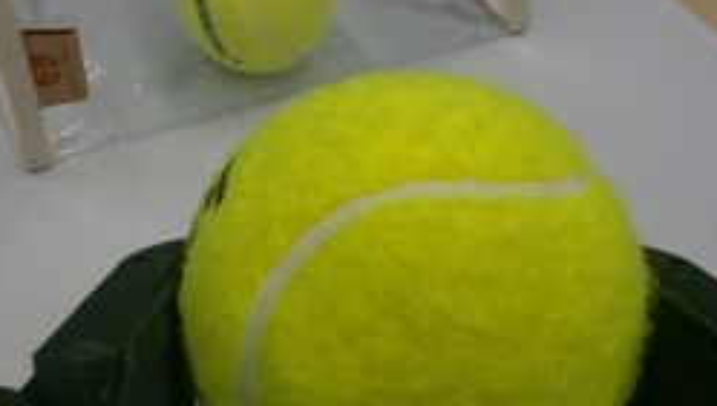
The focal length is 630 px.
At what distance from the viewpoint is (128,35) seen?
0.981 ft

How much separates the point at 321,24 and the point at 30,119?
0.119 metres

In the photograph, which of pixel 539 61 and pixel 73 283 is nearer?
pixel 73 283

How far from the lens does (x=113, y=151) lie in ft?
0.839

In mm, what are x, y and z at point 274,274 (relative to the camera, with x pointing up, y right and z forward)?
(-8, -9, 70)

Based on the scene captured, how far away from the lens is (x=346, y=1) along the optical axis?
0.337 meters

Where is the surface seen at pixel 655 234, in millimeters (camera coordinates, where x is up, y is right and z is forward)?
(-14, 126, 267)

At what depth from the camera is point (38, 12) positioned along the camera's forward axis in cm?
30.2

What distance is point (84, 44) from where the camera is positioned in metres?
0.292

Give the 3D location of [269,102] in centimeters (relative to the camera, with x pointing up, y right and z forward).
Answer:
(4.5, -4.0, 28.4)

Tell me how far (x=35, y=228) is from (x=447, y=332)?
0.207 meters

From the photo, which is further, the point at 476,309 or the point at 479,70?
the point at 479,70

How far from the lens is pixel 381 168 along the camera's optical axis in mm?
71

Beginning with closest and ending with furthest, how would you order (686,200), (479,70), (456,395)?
(456,395) < (686,200) < (479,70)

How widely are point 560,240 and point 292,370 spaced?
33 mm

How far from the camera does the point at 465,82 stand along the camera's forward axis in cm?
8.1

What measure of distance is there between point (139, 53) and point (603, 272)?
0.874 feet

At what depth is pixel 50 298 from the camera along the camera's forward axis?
8.39 inches

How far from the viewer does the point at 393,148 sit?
0.236ft

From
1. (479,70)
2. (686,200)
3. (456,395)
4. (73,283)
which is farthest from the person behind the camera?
(479,70)

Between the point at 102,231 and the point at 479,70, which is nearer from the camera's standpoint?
the point at 102,231

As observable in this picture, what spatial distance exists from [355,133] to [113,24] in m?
0.268

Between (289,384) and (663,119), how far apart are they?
296 millimetres
